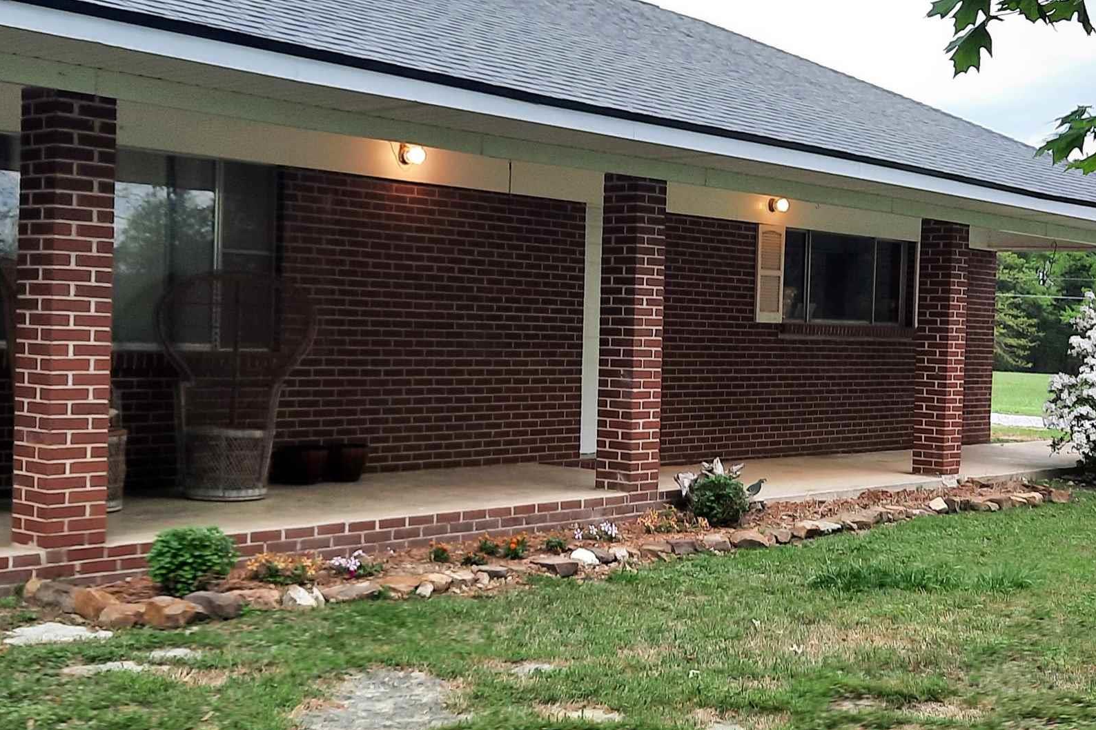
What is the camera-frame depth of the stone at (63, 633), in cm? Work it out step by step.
Edge pixels: (2, 637), (110, 631)
Real size parallel to the image plane ≈ 42.4 cm
Apparent size = √((110 − 2)² + (637 − 631)²) = 108 px
Focal length ≈ 1530 px
Distance = focal length × real size ÷ apparent size = 1530 × 42.4 ÷ 108 = 600.7 cm
